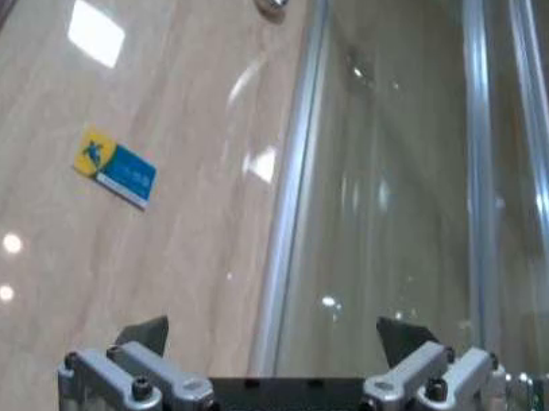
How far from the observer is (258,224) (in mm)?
809

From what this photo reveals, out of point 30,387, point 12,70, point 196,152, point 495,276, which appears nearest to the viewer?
point 495,276

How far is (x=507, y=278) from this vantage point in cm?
44.3

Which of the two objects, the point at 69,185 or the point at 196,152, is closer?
the point at 69,185

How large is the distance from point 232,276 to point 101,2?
0.424m

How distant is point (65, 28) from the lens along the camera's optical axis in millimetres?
688

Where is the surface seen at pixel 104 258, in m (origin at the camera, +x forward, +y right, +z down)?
(0.634, -0.251, 0.057)

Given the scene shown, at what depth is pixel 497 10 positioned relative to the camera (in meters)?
0.565

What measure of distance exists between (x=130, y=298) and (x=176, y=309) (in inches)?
2.86

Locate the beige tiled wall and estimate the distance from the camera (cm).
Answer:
[84,260], 61.7 cm

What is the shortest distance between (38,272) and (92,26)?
1.072 feet

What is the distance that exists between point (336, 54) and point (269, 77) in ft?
0.505

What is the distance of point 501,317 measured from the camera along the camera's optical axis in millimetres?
432

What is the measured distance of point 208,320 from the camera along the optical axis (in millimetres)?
704

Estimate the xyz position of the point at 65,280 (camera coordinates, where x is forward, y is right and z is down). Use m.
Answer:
(0.596, -0.291, 0.078)

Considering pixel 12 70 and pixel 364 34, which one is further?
pixel 364 34

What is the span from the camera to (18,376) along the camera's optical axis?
537mm

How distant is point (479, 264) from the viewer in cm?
46.3
